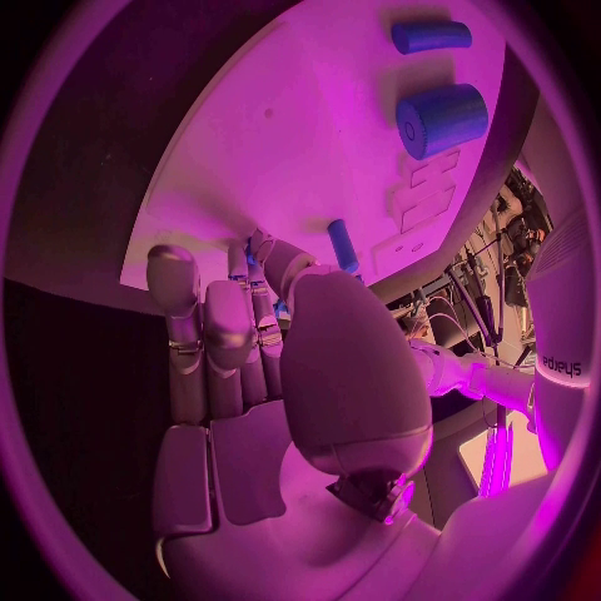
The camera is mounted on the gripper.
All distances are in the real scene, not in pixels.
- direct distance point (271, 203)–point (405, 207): 0.12 metres
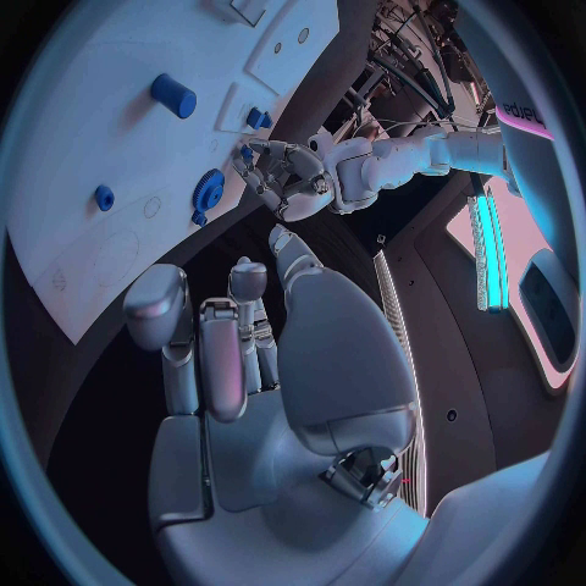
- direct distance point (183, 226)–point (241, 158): 0.13 metres
